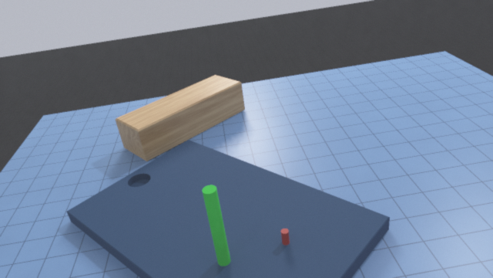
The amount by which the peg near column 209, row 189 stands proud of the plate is 5.1 centimeters.
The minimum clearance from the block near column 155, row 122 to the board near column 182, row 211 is 1.5 centimeters.
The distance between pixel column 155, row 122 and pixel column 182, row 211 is 10.7 centimeters.
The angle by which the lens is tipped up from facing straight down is 61°.
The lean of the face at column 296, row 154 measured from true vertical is 90°.
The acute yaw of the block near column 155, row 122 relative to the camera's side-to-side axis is 44°.
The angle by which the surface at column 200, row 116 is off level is 90°.
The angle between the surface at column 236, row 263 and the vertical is 90°.
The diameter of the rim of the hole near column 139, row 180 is 1.8 centimeters.
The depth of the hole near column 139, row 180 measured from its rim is 0.6 centimeters.
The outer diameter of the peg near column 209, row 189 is 0.7 centimeters.
